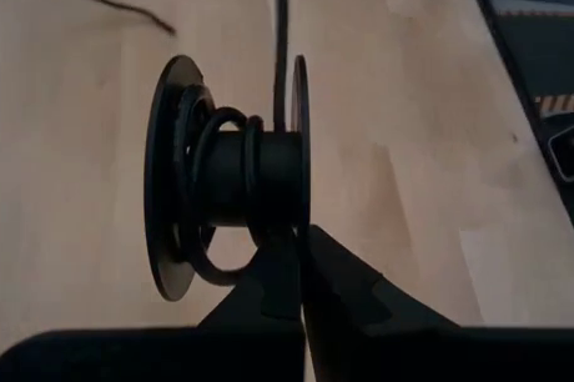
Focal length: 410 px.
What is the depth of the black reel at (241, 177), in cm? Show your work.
True size ≈ 4.2 cm
Edge pixels: (145, 177), (308, 177)
Size in pixels = 308 - 145 = 163 px
Depth = focal length · true size / size in pixels = 410 · 4.2 / 163 = 10.6 cm
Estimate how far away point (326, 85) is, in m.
0.35
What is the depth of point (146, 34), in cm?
33.9
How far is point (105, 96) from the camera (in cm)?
30.6
